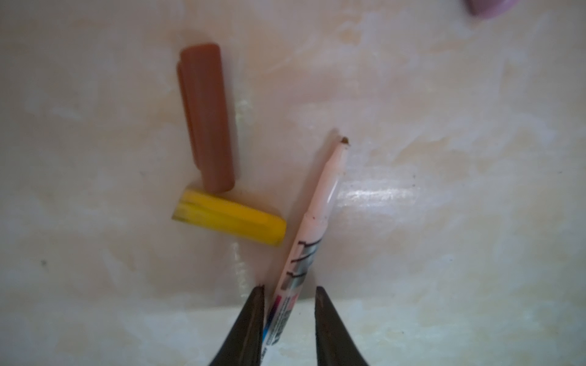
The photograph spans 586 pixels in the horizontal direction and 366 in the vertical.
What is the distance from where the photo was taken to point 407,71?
0.233 feet

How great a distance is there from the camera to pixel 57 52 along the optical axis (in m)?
0.064

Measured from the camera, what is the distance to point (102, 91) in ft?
0.225

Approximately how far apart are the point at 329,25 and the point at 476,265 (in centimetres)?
12.3

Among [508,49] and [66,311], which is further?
[66,311]

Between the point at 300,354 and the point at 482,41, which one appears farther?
the point at 300,354

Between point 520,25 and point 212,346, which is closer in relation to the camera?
point 520,25

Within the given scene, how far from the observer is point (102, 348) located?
0.107m

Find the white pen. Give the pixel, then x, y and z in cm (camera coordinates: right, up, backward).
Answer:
[312, 222], at (1.0, -1.6, -8.2)

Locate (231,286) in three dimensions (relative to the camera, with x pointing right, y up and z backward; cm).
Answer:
(-2.7, -4.8, -9.8)

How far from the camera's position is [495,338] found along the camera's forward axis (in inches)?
4.72

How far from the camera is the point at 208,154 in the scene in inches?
2.74

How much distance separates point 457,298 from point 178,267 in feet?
0.462

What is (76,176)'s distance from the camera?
0.254 ft

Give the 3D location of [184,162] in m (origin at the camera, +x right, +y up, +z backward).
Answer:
(-0.039, 0.006, -0.078)

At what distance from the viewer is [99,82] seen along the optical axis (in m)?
0.068

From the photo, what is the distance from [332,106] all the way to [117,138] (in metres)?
0.078

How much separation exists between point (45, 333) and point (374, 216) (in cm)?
16.9
